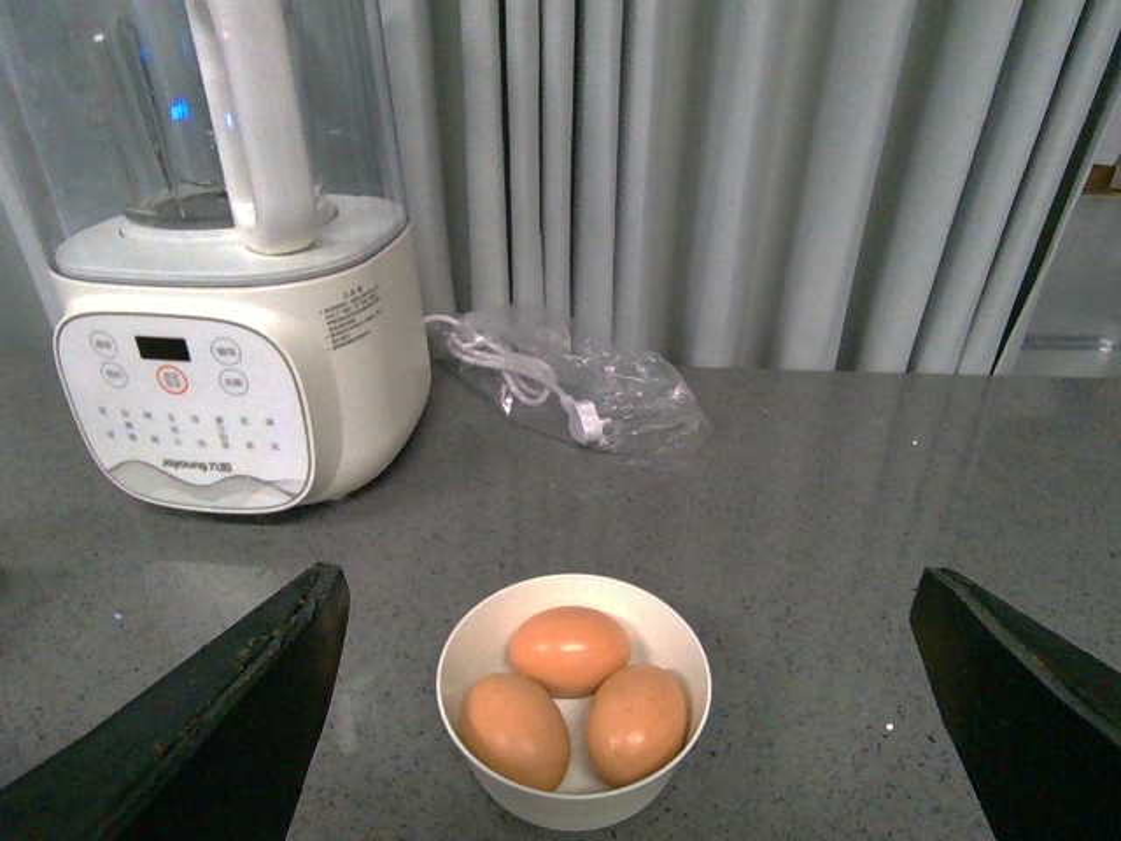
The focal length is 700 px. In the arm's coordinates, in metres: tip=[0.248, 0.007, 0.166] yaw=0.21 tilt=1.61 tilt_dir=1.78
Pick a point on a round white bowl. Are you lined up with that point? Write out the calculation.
Round white bowl: at (675, 640)
Spot straight below the gripper: below the picture
Gap right in the picture ≈ 0.040 m
Gap up in the picture ≈ 0.162 m
Picture right, in the arm's axes = (cos(yaw), sin(yaw)) = (cos(0.21), sin(0.21)) = (0.978, 0.208)
Picture up, in the arm's axes = (-sin(yaw), cos(yaw)) = (-0.208, 0.978)
Move = gap right × picture right + gap up × picture up = 0.040 × (0.978, 0.208) + 0.162 × (-0.208, 0.978) = (0.005, 0.167) m
Goal = tip + move = (0.248, 0.007) + (0.005, 0.167) = (0.253, 0.174) m
Distance to move = √(0.005² + 0.167²) = 0.167 m
Lined up (within 0.02 m)? 0.167 ≥ 0.02, so no
